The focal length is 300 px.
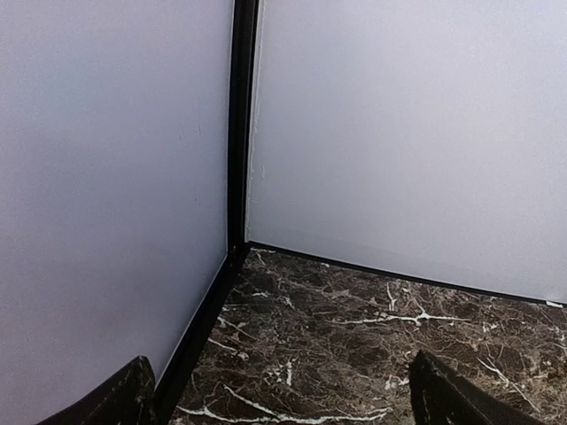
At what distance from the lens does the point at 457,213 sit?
1.636 ft

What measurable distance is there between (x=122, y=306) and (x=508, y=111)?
612 millimetres

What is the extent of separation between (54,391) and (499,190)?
0.679 m

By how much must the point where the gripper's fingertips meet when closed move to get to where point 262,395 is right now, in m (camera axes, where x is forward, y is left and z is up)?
(0.269, 0.020, -0.191)

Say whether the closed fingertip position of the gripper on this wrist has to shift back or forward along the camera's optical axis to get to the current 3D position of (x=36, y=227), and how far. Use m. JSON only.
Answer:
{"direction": "forward", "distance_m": 0.066}

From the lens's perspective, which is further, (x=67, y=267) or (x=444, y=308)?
(x=444, y=308)

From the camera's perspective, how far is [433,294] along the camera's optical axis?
1.757ft

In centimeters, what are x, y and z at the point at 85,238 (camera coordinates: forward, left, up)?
(21.0, 15.2, -2.0)

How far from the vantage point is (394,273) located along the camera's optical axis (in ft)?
1.967

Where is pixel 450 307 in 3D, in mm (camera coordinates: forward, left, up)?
(508, -341, -183)

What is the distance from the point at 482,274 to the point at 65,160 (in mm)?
722

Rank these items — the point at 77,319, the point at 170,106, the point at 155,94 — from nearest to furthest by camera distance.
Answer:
the point at 77,319 < the point at 155,94 < the point at 170,106

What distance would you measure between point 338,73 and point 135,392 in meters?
0.471

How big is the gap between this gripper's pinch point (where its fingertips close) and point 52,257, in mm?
184

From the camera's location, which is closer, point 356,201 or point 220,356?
point 220,356

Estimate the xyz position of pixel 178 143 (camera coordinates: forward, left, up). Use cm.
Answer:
(33.9, 11.4, 8.2)

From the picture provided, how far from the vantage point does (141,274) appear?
0.308m

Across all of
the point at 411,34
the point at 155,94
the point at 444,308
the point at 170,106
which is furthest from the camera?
the point at 444,308

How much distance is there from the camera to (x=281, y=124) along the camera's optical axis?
502 millimetres

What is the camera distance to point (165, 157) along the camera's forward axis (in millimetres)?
316

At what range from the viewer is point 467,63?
36.6cm

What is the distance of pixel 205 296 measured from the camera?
51.0 cm

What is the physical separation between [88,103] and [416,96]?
17.36 inches

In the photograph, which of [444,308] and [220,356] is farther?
[444,308]

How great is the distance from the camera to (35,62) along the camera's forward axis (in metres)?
0.126

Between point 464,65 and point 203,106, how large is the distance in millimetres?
398

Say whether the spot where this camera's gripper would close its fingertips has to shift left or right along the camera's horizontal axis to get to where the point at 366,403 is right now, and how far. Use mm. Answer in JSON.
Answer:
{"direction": "right", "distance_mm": 124}
